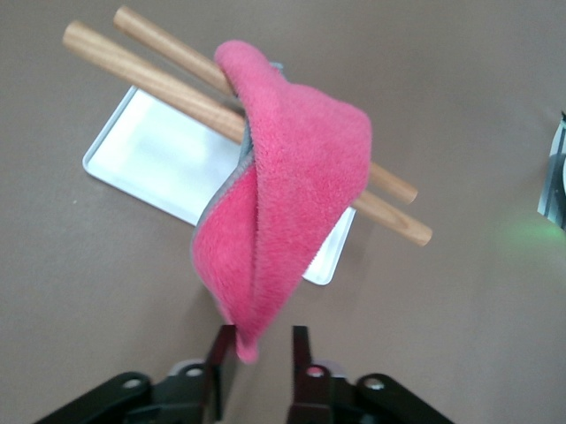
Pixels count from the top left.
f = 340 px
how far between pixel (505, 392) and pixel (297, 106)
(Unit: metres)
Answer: 0.415 metres
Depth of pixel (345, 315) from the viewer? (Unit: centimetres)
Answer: 33.4 centimetres
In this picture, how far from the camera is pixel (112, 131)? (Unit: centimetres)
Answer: 28.8 centimetres
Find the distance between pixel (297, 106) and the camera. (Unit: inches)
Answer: 7.1 inches
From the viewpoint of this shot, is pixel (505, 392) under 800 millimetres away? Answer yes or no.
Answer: yes
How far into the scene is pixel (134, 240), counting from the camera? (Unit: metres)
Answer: 0.279 metres
